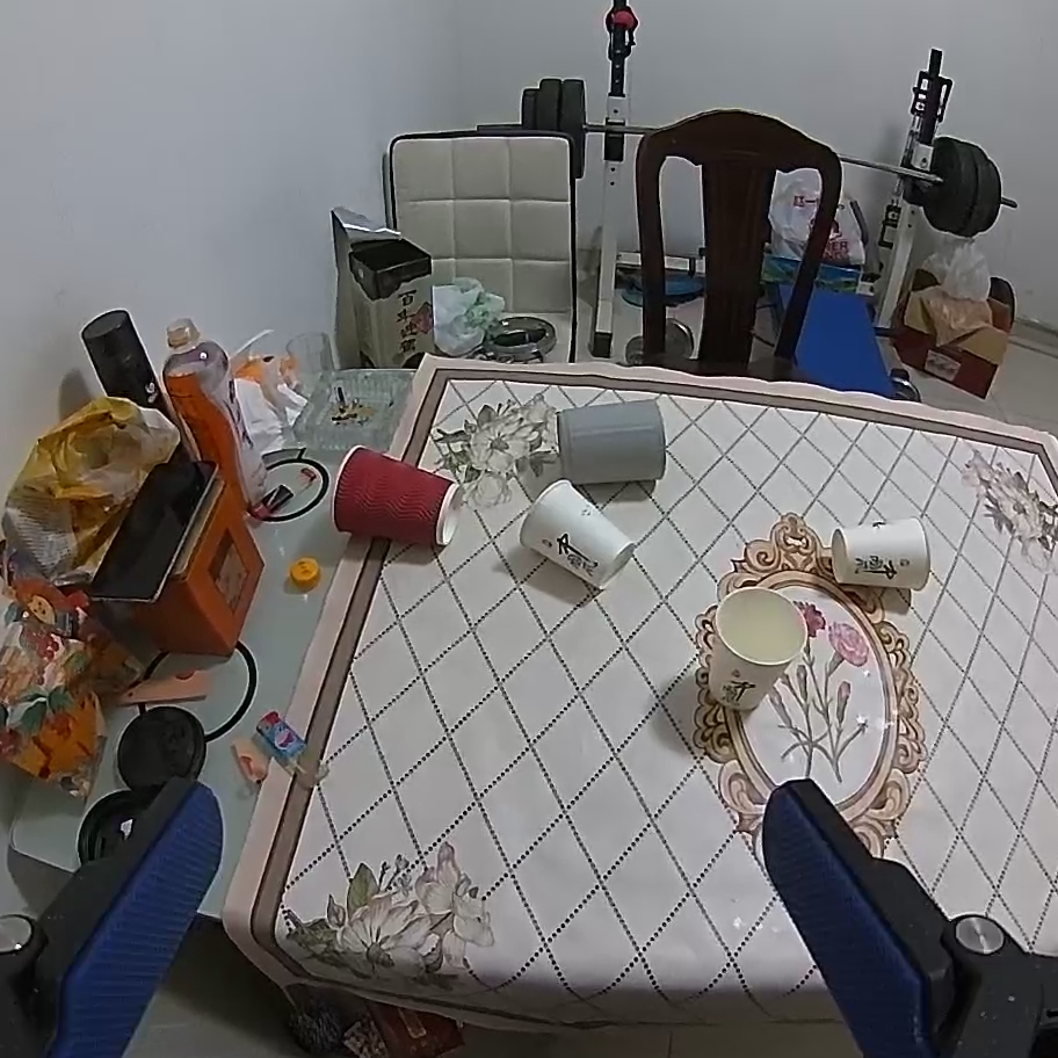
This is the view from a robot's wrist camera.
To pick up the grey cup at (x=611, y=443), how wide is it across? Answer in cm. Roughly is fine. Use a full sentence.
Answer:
To grasp the grey cup at (x=611, y=443), the gripper must open about 11cm.
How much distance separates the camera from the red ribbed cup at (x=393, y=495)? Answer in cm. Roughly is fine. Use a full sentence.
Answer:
The red ribbed cup at (x=393, y=495) lies at roughly 67cm from the camera.
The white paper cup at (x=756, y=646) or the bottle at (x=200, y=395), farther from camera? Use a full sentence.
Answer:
Comparing the bottle at (x=200, y=395) and the white paper cup at (x=756, y=646), the more distant object is the bottle.
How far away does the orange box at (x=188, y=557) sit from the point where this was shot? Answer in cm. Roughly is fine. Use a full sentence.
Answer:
The orange box at (x=188, y=557) has a depth from the camera of 57cm.
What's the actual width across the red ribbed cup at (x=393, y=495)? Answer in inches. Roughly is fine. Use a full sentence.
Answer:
The real width of the red ribbed cup at (x=393, y=495) is roughly 3in.
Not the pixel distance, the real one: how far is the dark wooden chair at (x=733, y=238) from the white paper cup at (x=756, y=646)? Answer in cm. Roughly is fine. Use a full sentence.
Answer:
Measured in 3D, the distance from the dark wooden chair at (x=733, y=238) to the white paper cup at (x=756, y=646) is 109cm.
